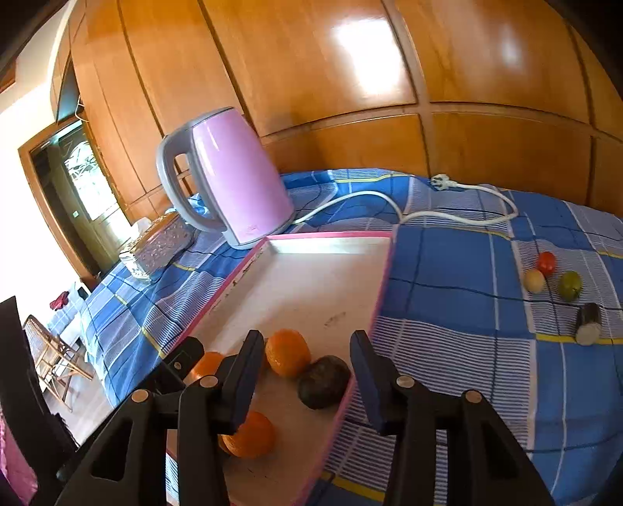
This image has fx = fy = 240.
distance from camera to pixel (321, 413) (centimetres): 15.9
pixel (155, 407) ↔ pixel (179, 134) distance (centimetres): 36.1
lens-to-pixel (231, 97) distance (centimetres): 44.6
